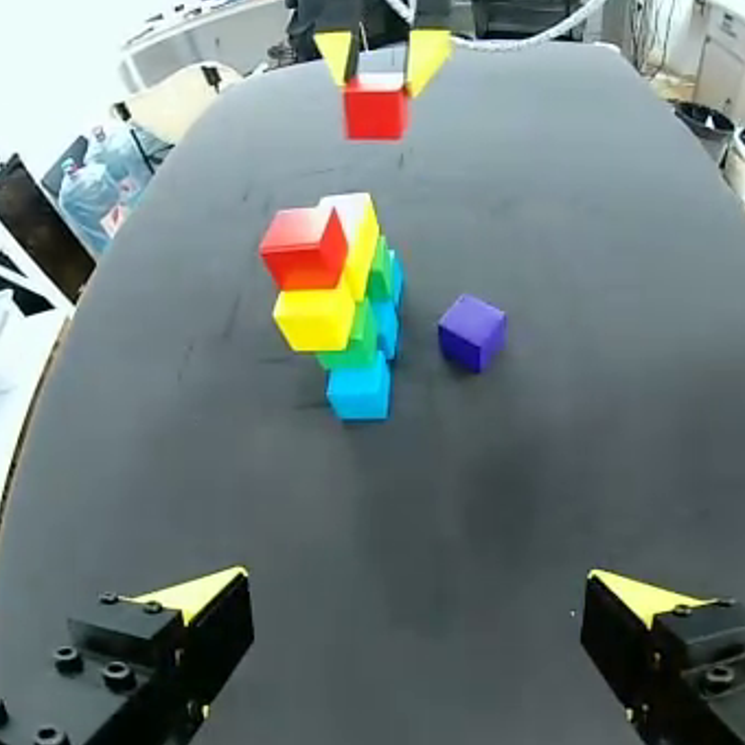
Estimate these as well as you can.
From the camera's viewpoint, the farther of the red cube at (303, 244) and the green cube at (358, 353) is the green cube.
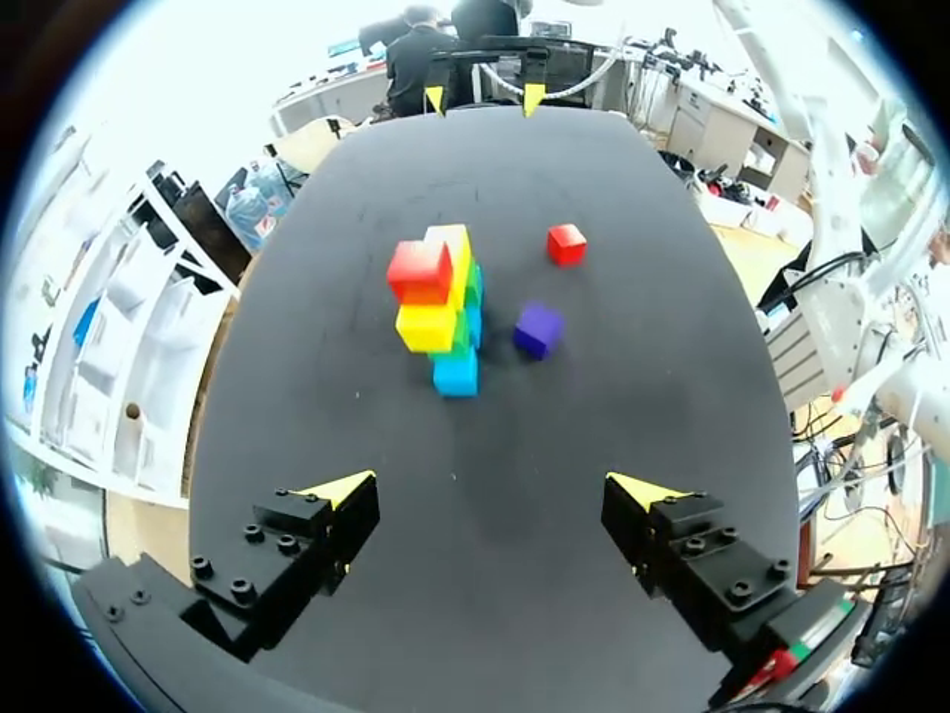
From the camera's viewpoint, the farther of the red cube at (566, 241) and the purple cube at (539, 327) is the red cube.
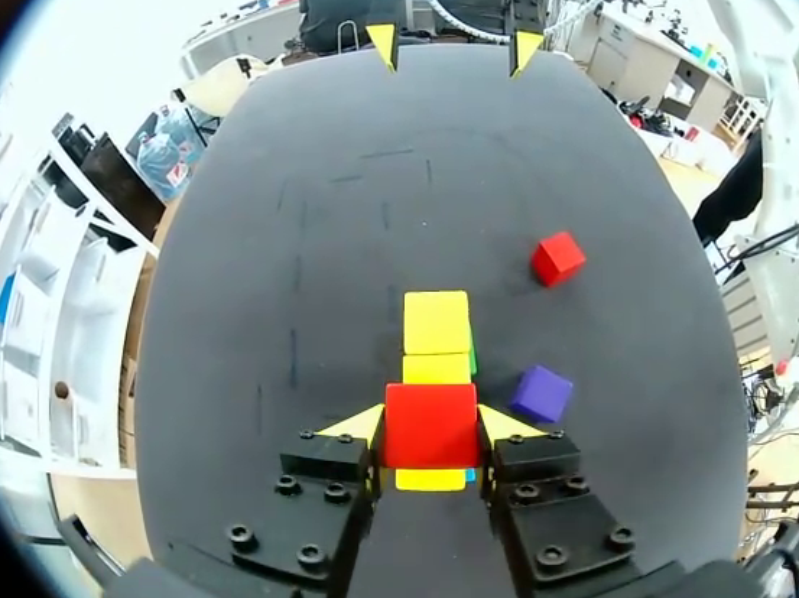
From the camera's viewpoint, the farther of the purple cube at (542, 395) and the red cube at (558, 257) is the red cube.
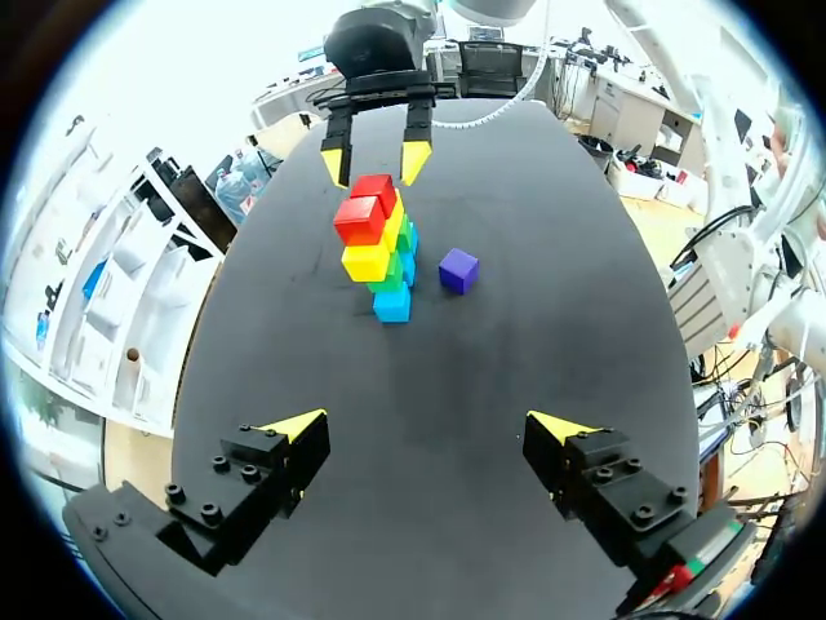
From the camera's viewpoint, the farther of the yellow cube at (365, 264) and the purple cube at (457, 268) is the purple cube.
